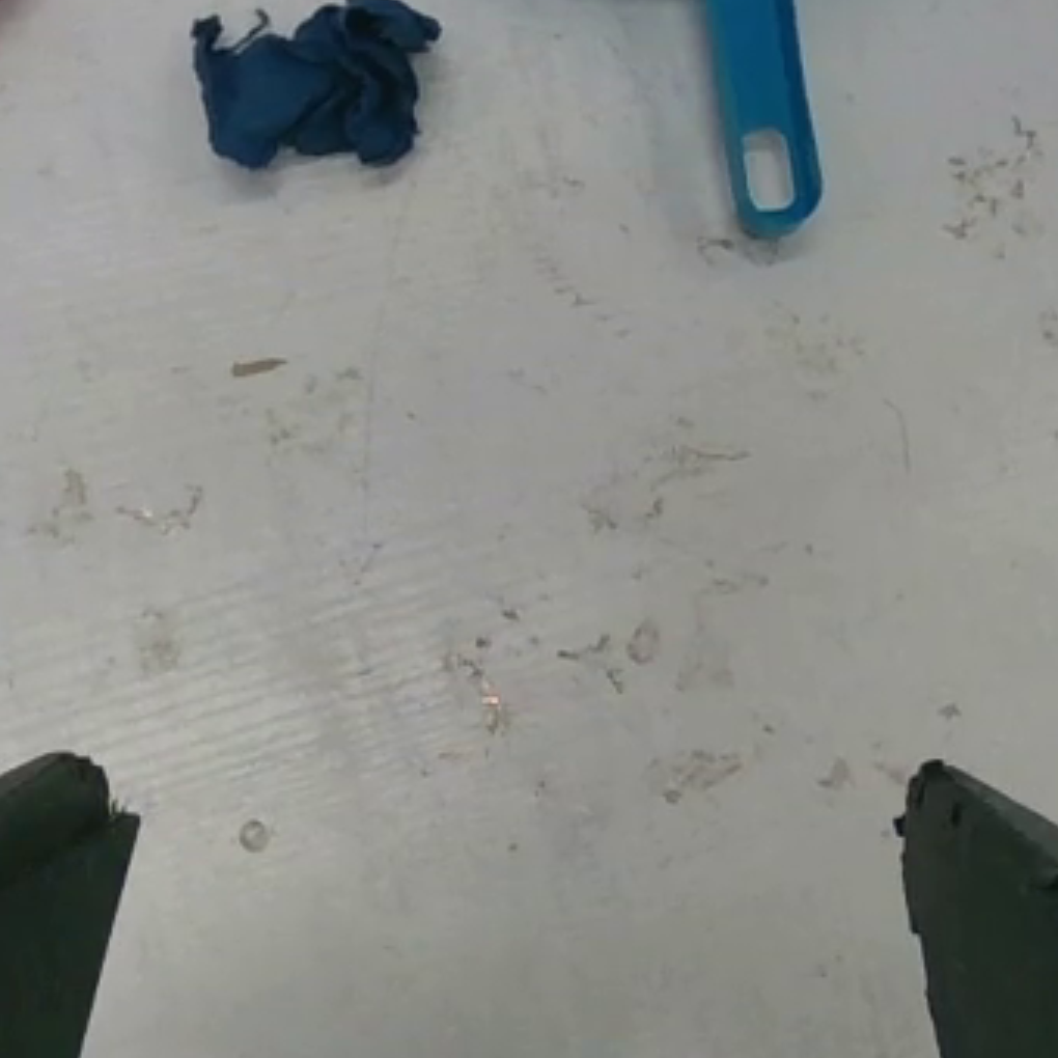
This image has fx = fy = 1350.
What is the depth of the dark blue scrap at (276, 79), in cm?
31.5
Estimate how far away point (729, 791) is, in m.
0.317
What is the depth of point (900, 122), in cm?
34.6
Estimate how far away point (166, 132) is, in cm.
32.6
